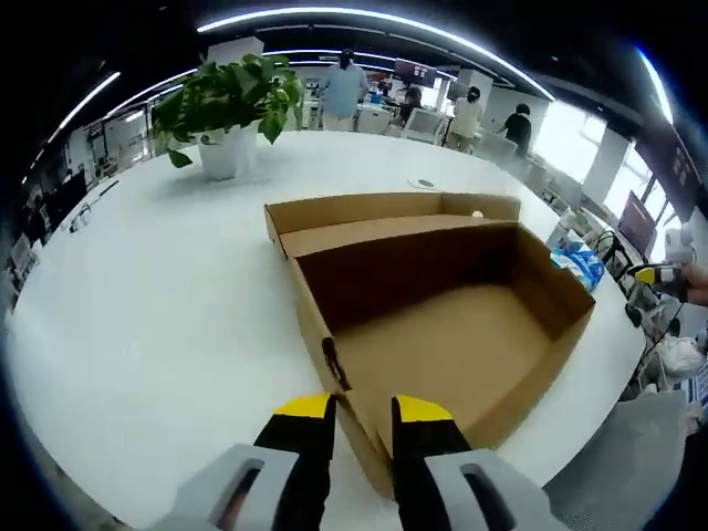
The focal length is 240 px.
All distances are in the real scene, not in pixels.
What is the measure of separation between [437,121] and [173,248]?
2.76 meters

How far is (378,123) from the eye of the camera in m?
2.39

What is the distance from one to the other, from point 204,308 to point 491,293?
1.107 ft

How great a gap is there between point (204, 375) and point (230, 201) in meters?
0.32

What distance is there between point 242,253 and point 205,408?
0.19 meters

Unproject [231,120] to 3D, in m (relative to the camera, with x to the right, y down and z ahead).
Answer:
(-0.250, -0.317, 0.300)

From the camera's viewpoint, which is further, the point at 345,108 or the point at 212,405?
the point at 345,108

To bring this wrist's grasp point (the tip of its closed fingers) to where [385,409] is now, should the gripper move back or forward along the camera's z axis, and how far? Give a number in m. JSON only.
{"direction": "forward", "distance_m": 0.034}

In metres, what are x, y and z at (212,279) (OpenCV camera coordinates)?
(-0.178, -0.010, 0.233)

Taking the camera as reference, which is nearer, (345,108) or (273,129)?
(273,129)

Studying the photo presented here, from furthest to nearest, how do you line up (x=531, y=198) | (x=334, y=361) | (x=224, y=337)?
(x=531, y=198) > (x=224, y=337) > (x=334, y=361)

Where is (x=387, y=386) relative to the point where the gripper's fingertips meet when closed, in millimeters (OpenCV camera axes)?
(21, 28, 49)

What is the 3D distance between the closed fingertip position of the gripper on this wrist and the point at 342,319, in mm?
91

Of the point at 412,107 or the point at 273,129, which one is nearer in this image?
the point at 273,129

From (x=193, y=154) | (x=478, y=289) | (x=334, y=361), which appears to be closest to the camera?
(x=334, y=361)

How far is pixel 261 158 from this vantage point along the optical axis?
1.699ft

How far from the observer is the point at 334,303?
0.642 ft

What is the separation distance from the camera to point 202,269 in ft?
0.79

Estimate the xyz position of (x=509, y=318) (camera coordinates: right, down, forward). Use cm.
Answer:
(17.0, 3.5, 23.5)

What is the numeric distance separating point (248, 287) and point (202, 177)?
0.43 metres

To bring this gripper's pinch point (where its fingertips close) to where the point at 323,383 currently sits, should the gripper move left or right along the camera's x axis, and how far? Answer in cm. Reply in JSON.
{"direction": "left", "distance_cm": 2.8}

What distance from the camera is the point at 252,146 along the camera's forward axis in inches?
16.40

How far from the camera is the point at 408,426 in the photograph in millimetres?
78

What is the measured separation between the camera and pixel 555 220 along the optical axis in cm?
61.8

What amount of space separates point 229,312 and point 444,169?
708 millimetres

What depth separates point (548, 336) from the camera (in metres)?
0.22

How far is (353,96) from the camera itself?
6.294 ft
